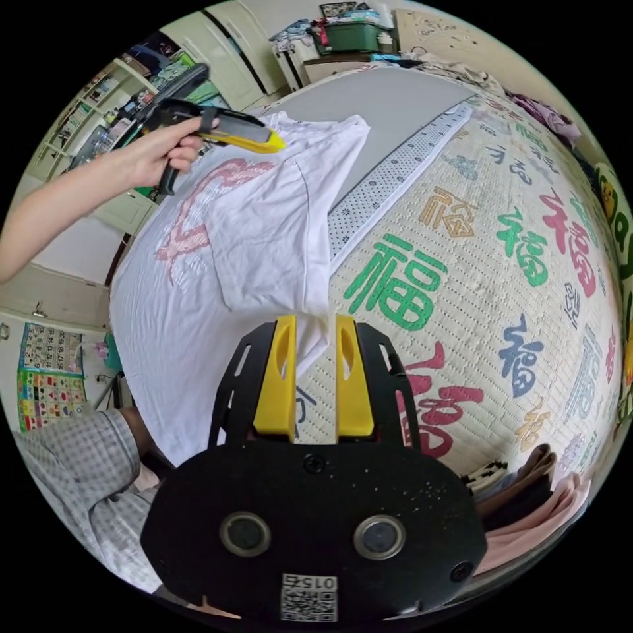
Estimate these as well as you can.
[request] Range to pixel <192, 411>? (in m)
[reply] roughly 0.277 metres
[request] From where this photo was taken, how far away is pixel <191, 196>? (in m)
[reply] roughly 0.386 metres
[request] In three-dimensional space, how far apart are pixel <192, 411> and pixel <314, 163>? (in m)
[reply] roughly 0.538 metres
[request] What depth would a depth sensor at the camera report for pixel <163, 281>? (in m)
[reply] roughly 0.350 metres
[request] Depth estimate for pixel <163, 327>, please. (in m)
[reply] roughly 0.326 metres
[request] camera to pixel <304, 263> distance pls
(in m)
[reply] roughly 0.270 metres
